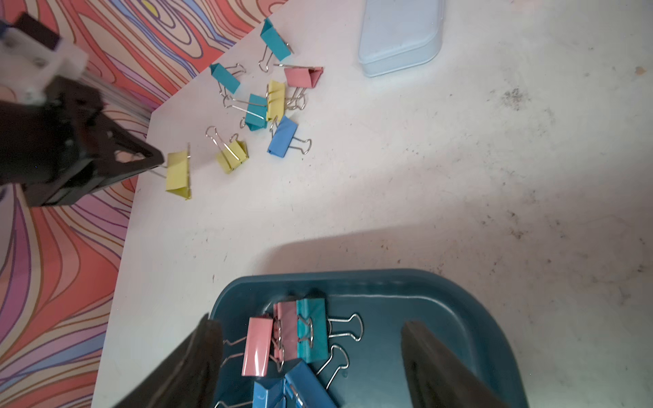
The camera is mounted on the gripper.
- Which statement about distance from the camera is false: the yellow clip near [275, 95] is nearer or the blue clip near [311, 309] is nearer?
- the yellow clip is nearer
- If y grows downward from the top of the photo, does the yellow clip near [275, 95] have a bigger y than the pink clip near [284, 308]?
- no
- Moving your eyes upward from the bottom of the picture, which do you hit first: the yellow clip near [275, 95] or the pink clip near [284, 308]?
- the pink clip
